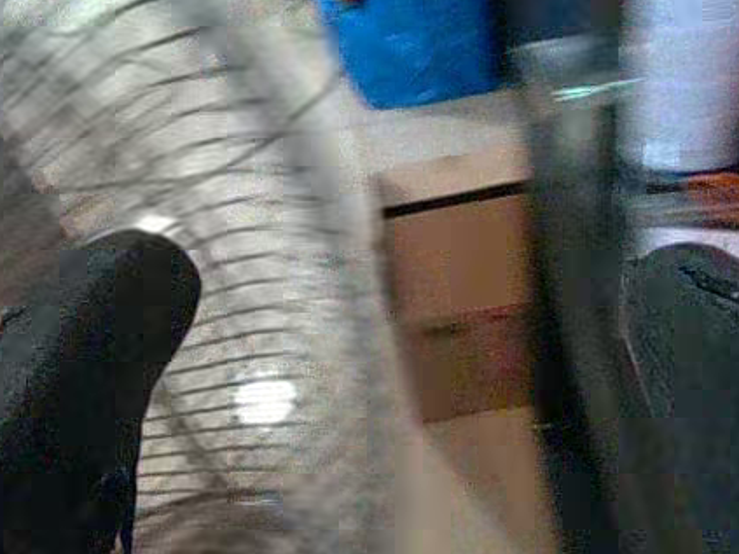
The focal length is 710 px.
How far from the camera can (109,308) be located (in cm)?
7.9

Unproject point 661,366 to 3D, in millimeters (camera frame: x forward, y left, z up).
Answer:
(92, -37, -11)

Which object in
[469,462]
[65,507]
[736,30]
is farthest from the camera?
[469,462]

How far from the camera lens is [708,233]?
37.1 cm

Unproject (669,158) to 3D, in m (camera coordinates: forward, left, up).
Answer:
(0.378, -0.160, 0.063)

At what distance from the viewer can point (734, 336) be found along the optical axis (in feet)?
0.25

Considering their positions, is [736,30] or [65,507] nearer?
[65,507]

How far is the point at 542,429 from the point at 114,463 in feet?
2.90

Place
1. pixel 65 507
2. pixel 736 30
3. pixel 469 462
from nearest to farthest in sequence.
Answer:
pixel 65 507 → pixel 736 30 → pixel 469 462

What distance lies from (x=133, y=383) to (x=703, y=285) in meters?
0.07

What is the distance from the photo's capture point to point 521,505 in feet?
2.83

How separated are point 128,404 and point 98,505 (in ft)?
0.04

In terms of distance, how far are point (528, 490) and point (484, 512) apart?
0.06m

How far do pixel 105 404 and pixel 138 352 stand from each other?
0.41 inches

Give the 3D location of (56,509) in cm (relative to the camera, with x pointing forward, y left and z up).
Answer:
(6.7, 2.9, -2.2)

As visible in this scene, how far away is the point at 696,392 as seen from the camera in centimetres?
8.4

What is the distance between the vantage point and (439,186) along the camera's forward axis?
91.5cm

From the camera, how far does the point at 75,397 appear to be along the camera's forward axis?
69 millimetres

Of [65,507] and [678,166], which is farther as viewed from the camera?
[678,166]

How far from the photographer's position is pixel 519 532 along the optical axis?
2.779 feet

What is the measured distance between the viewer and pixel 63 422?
0.07 m
